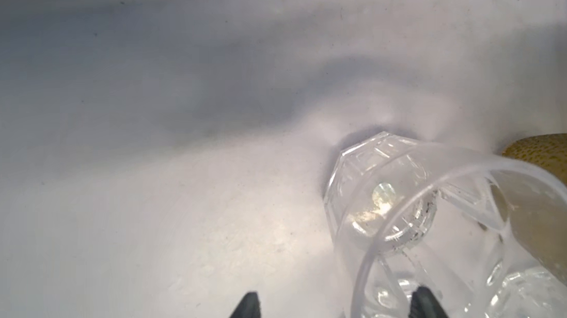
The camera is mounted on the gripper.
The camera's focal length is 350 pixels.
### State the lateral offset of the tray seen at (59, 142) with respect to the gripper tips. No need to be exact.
left: 120 millimetres

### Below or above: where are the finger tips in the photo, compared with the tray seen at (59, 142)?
below

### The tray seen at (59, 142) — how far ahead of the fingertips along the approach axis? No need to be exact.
72 millimetres

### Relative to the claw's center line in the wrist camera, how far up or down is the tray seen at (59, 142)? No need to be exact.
up: 6 millimetres

